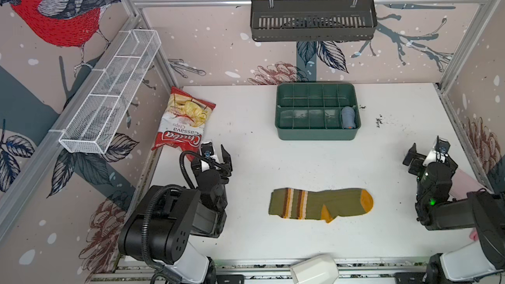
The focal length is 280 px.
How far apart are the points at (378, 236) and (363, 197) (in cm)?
11.9
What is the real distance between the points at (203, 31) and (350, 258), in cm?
91.8
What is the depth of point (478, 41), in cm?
104.2
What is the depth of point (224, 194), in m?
0.765
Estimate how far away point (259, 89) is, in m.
1.250
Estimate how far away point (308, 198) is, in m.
0.901
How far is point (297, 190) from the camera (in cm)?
92.2
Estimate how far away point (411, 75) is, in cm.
121.5
